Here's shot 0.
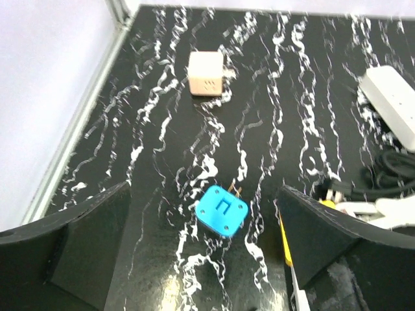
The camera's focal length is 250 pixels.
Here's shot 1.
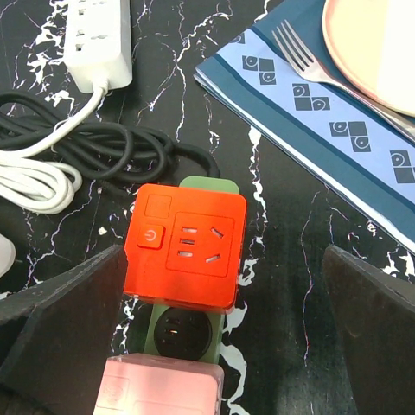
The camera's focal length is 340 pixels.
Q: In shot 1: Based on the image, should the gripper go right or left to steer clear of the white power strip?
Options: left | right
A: right
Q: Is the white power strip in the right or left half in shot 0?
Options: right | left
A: right
